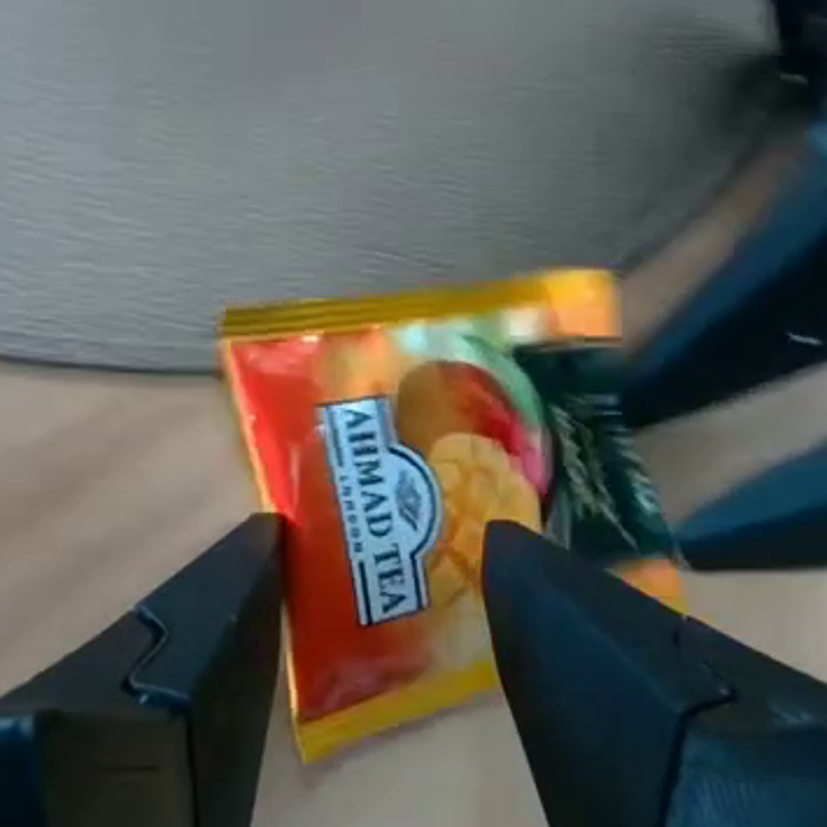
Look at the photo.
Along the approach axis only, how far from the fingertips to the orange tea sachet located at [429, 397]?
16 mm.
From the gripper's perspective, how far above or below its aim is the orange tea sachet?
Up 19 mm.
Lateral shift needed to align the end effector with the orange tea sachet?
Right 6 mm.
